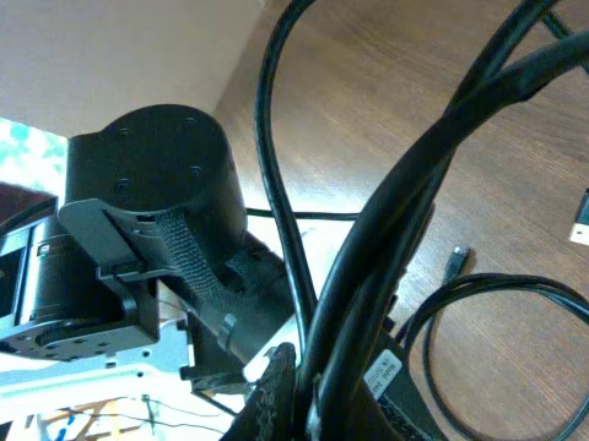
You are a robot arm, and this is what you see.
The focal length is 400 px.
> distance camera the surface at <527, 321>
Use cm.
32.5
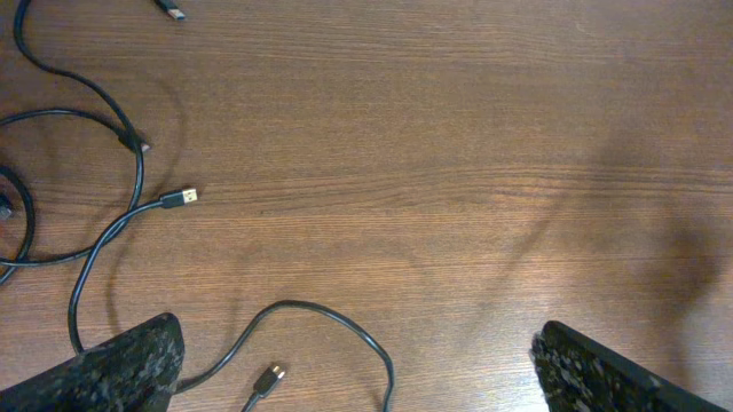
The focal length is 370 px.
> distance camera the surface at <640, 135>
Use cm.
44.1
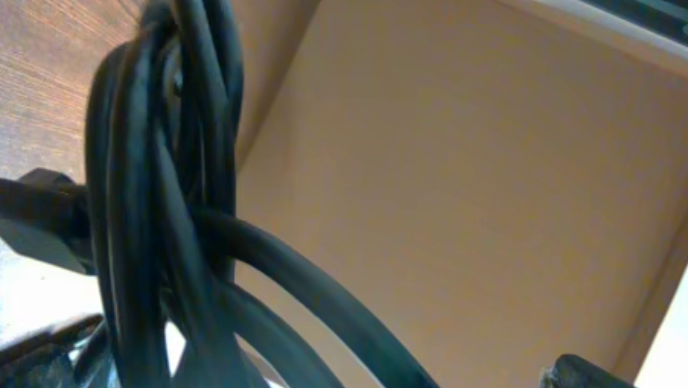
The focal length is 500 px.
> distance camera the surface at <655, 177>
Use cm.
90.0
